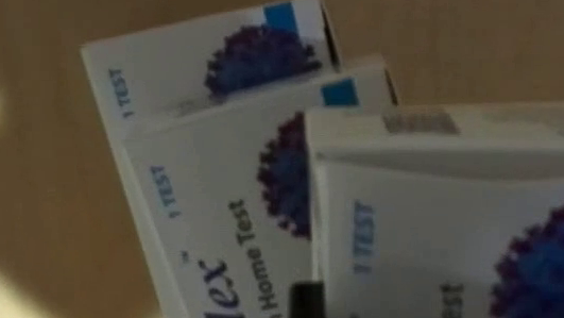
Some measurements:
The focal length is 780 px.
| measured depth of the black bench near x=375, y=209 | Not visible. |
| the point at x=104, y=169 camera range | 25.0 centimetres. |
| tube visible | 0. |
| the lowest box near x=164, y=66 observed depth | 21.3 centimetres. |
